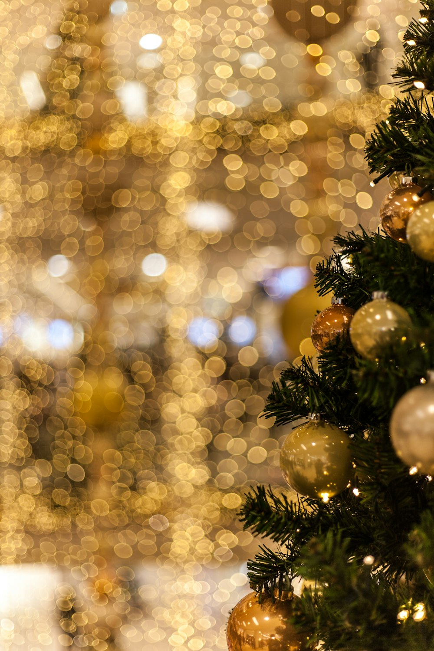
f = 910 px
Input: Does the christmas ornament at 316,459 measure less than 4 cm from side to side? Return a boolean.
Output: false
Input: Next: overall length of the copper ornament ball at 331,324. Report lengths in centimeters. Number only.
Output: 6
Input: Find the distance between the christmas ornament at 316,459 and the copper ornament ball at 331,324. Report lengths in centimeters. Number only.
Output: 15
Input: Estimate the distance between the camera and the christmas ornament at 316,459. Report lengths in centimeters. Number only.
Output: 97
